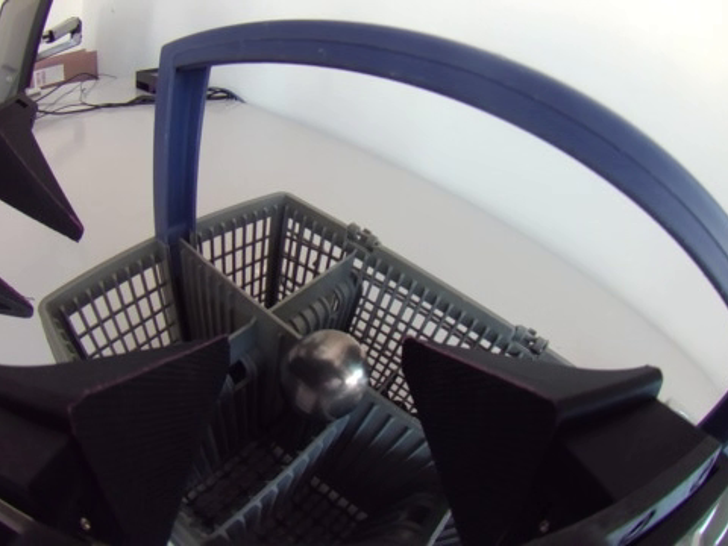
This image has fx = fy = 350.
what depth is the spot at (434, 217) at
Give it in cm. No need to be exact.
approx. 48 centimeters
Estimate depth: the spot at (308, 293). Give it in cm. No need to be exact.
approx. 16 centimeters
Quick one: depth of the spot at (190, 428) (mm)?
approx. 74 millimeters
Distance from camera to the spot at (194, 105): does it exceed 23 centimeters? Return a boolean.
false
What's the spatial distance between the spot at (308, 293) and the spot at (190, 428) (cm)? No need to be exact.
approx. 9 centimeters
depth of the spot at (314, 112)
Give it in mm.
approx. 671 millimeters
